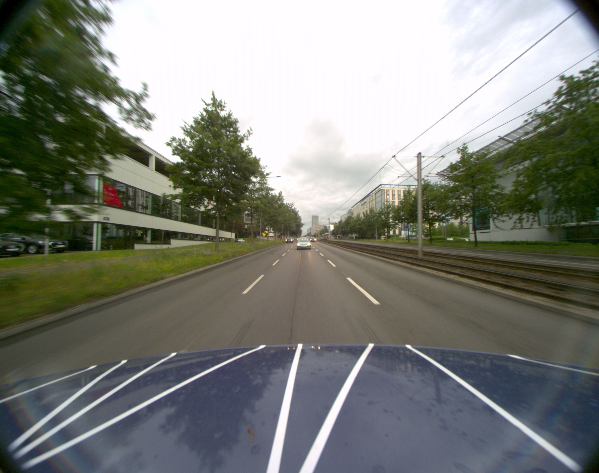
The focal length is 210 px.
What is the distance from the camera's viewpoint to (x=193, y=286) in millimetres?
7570

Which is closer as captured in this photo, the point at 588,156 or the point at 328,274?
the point at 328,274

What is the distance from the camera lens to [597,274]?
8228 mm

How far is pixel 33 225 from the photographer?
4628mm

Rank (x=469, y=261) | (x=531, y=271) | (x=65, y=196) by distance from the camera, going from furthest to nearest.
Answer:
(x=469, y=261) → (x=531, y=271) → (x=65, y=196)

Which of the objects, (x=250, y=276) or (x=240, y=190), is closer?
(x=250, y=276)

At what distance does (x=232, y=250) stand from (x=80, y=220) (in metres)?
15.8

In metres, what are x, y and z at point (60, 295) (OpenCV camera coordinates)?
(-6.11, 1.43, 5.35)

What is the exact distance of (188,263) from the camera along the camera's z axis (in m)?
11.3

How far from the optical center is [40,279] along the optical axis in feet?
19.1

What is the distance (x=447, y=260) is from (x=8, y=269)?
22.5 m

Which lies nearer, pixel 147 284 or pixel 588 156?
pixel 147 284

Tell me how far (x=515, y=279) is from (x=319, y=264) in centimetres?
818

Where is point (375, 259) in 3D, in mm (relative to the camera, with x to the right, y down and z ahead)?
(4715, 1306, 13234)

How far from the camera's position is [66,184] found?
16.3ft

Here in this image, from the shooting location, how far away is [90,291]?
5.99 meters

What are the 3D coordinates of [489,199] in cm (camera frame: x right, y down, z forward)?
(2109, -437, 2354)

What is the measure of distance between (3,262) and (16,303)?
1138 cm

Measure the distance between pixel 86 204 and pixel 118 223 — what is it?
18093 mm

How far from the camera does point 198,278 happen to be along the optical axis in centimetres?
907

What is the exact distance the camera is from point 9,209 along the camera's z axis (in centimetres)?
397

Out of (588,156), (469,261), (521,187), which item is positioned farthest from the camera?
(521,187)

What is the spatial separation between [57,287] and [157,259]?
4.91 meters
